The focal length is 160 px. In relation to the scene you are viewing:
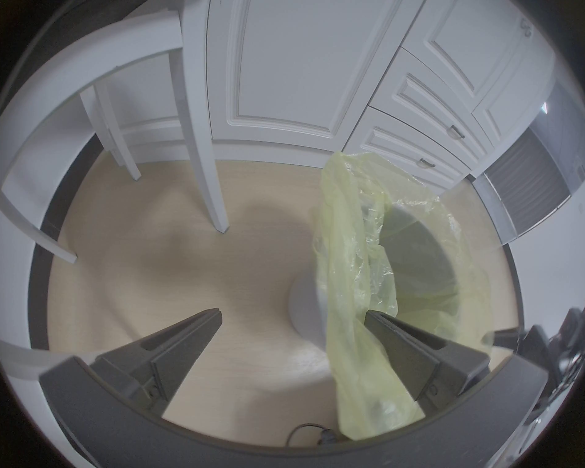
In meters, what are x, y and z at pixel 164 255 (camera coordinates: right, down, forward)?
(-0.298, 0.049, 0.308)

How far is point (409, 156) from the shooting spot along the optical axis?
1.601ft

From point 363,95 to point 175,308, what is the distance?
665mm

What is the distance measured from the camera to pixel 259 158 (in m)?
0.491

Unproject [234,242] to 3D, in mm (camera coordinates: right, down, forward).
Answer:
(-137, 19, 365)

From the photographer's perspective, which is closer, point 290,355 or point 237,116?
point 290,355

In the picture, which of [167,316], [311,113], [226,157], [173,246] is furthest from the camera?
[226,157]

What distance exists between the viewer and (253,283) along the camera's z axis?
333mm

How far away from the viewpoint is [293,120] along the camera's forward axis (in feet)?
1.230

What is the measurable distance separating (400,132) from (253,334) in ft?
2.268

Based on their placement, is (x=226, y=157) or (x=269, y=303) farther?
(x=226, y=157)

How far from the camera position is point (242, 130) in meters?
0.379

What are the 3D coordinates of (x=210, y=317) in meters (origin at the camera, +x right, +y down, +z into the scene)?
(-0.048, 0.049, 0.080)

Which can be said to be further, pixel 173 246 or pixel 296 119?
pixel 296 119

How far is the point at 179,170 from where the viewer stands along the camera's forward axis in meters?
0.418

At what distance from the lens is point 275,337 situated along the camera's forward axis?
292mm

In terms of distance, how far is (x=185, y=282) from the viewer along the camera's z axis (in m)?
0.297

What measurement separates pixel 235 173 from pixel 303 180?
216mm

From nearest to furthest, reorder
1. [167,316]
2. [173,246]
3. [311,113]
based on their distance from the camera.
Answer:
1. [167,316]
2. [173,246]
3. [311,113]

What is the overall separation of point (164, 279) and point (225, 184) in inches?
11.80

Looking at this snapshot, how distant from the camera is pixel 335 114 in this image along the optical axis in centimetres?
35.9

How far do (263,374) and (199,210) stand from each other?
41.0cm

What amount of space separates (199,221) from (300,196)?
290 millimetres
